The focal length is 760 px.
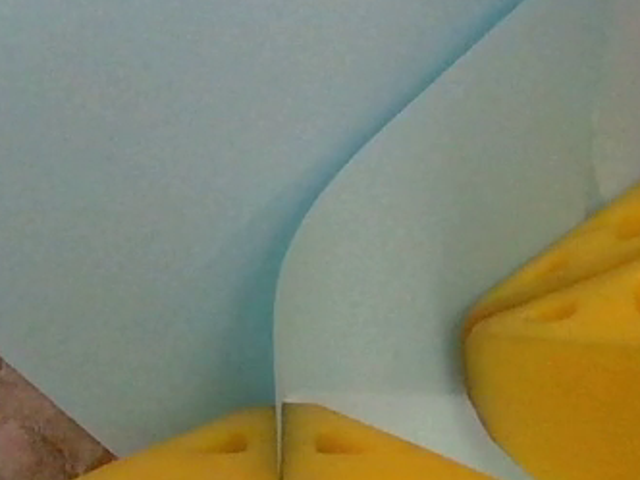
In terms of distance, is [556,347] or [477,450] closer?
[556,347]

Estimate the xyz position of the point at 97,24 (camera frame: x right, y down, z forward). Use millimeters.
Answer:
(-25, -24, 80)

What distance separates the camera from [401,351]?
102 mm

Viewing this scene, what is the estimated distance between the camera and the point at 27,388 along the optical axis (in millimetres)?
84

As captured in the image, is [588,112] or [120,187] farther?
[588,112]

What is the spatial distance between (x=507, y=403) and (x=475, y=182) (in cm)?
2.8

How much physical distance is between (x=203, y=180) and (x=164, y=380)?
24mm

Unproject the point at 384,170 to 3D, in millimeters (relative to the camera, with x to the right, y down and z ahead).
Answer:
(8, -9, 97)

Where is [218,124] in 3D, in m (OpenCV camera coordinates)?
(-0.012, -0.014, 0.088)

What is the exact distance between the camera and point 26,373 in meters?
0.084

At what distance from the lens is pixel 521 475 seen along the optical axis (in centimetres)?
11.2

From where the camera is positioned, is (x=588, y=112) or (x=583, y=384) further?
(x=588, y=112)

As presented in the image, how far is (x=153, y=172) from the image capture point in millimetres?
85

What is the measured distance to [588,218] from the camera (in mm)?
111

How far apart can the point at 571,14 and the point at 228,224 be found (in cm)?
5.7

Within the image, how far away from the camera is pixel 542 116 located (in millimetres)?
105

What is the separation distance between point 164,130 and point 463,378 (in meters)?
0.053

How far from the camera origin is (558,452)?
90 mm

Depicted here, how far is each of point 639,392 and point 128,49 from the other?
0.063 m

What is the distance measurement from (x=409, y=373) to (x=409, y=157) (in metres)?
0.028

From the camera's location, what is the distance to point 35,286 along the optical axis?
8.2cm
